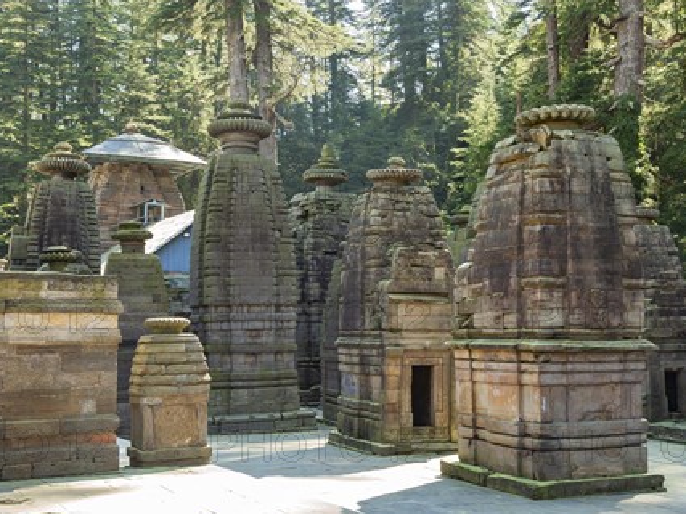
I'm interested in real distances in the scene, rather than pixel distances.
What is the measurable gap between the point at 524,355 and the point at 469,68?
40635 millimetres

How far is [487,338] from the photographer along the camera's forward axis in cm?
1088

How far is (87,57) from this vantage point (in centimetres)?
4697

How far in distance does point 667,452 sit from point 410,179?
6.43 meters

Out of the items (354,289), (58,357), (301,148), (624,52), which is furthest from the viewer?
(301,148)

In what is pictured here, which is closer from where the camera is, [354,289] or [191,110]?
[354,289]

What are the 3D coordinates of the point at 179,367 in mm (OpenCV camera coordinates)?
(-2083, 1398, 11449)

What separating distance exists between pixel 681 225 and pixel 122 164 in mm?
26608

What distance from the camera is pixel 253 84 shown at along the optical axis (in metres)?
44.7

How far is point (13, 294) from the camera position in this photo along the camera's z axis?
33.8 feet

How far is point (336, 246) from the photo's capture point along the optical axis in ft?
79.8

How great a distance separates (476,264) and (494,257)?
16.1 inches

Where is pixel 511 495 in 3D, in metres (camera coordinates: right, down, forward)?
(1.89, 2.67, 9.99)

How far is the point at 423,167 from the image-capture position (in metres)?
44.4

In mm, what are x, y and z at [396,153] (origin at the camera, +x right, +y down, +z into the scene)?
(2804, -5477, 46902)

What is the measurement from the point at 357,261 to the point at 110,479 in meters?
6.77

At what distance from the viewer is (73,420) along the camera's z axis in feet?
34.9

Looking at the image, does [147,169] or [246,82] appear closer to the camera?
[246,82]

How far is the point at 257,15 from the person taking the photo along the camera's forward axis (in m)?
30.1

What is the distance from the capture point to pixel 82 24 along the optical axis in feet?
155

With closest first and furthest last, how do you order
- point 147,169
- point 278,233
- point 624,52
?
point 278,233 → point 624,52 → point 147,169

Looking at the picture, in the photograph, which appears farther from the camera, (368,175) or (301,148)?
(301,148)

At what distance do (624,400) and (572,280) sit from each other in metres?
1.59
